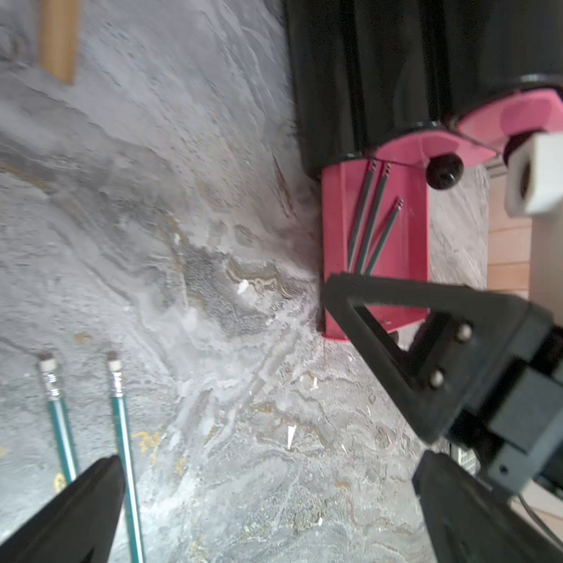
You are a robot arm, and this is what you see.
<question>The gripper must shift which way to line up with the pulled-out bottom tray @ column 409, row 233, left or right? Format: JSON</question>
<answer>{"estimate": "right"}</answer>
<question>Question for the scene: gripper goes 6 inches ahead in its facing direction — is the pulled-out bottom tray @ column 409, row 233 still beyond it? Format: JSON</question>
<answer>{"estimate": true}</answer>
